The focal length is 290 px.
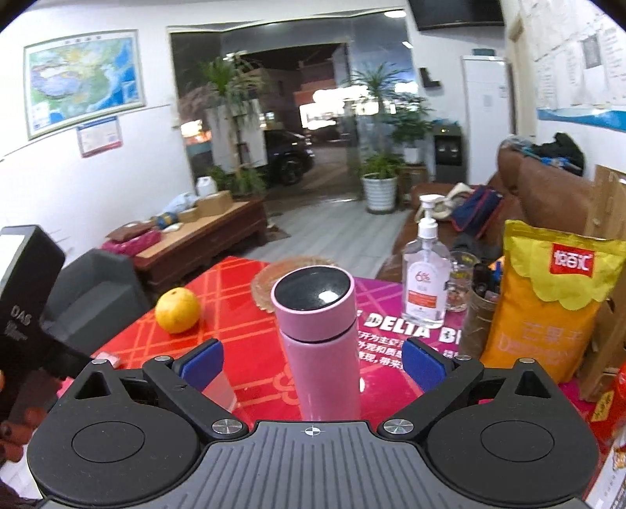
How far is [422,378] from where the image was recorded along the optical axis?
0.340ft

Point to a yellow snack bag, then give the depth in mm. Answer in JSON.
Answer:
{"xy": [548, 298], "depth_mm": 253}

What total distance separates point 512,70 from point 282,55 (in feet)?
8.435

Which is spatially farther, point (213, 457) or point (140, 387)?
point (140, 387)

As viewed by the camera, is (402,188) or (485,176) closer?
(485,176)

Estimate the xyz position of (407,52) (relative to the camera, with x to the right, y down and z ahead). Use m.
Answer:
(0.977, -2.335, 2.377)

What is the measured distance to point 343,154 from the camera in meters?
3.686

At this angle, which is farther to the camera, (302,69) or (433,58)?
(302,69)

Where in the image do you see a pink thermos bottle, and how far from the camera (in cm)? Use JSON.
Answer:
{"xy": [319, 345], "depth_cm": 21.8}

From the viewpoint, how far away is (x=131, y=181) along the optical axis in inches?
83.33

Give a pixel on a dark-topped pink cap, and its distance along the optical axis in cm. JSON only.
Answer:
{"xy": [313, 292], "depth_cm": 22.2}

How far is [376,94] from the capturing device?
2.742 m

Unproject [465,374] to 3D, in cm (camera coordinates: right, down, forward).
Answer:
(4.6, 3.2, 7.7)

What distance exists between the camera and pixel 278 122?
3406mm

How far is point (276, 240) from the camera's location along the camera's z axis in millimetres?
2841

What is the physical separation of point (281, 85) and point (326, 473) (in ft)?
12.666

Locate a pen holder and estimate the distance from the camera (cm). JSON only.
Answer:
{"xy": [479, 309], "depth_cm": 34.1}

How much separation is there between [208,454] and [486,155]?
3.112 meters

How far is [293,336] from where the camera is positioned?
0.721 feet

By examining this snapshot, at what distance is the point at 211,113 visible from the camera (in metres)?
2.535

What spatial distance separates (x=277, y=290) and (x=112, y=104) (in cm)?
269.5
